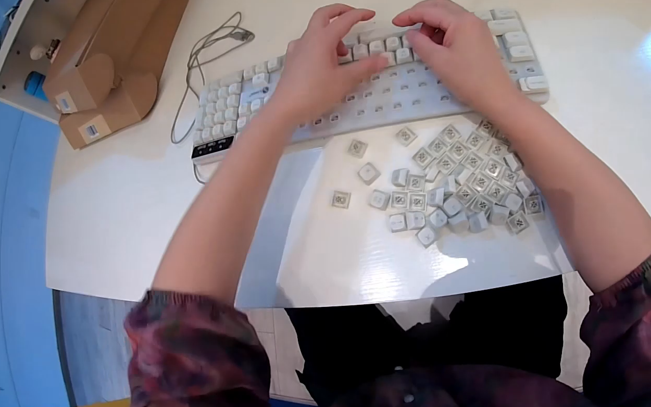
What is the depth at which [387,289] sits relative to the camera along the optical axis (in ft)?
0.958

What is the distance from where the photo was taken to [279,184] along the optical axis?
36.3 cm

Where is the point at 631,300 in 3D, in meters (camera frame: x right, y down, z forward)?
(0.216, 0.073, 0.141)

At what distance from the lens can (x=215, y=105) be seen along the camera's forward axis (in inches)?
15.54

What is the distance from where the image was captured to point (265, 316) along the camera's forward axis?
1.172 m

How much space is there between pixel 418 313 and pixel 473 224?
0.366m

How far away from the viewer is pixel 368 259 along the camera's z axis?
0.995 ft

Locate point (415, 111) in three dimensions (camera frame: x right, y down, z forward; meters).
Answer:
(0.087, -0.090, 0.294)

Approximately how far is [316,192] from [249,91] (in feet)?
0.531

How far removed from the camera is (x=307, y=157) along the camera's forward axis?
35.2 cm

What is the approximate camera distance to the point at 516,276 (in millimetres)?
247

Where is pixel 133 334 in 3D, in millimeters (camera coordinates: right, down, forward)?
(-148, 99, 197)

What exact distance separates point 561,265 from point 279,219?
29.3 cm

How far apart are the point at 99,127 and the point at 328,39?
53.5 cm

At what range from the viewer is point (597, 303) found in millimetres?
189

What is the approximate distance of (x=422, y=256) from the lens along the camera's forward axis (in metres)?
0.282
